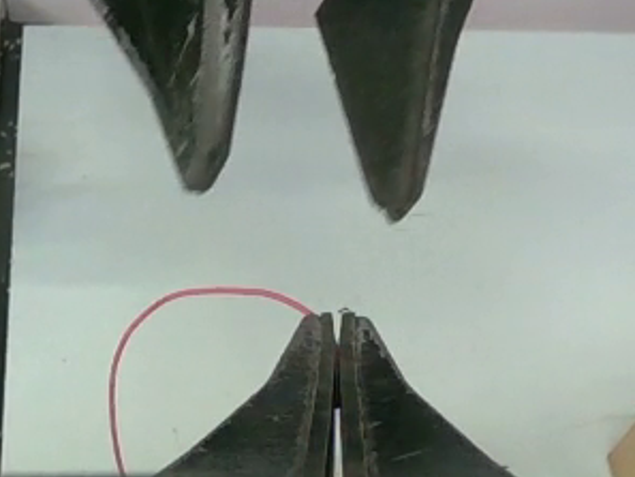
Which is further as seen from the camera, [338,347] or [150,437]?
[150,437]

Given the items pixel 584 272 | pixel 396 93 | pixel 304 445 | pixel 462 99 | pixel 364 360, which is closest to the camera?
pixel 304 445

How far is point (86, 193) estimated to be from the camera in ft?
2.136

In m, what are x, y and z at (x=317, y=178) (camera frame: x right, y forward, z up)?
(0.000, 0.693, 0.049)

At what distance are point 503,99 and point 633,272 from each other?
0.215 metres

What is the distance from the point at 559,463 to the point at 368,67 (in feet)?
1.406

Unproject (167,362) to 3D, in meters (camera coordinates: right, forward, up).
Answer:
(-0.100, 0.567, -0.083)

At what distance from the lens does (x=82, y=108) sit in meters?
0.709

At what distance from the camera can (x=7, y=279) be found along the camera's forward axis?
1.947 ft

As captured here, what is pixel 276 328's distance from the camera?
59.6 cm

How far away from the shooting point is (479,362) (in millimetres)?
600

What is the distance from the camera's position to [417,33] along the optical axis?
0.192 metres

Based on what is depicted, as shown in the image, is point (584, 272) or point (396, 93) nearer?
point (396, 93)

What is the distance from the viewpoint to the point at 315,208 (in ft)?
2.205

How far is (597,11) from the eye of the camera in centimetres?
93.2

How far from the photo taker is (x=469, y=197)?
0.705 meters

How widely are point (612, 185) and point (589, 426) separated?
25.3 cm

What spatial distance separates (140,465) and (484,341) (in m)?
0.259

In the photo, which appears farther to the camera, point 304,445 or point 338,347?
point 338,347

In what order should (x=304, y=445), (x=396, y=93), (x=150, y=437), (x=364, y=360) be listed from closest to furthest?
1. (x=304, y=445)
2. (x=364, y=360)
3. (x=396, y=93)
4. (x=150, y=437)

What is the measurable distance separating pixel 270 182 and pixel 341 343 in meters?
0.561

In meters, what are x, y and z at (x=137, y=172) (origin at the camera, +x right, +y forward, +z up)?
(-0.143, 0.671, 0.053)

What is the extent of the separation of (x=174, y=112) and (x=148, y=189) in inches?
19.62
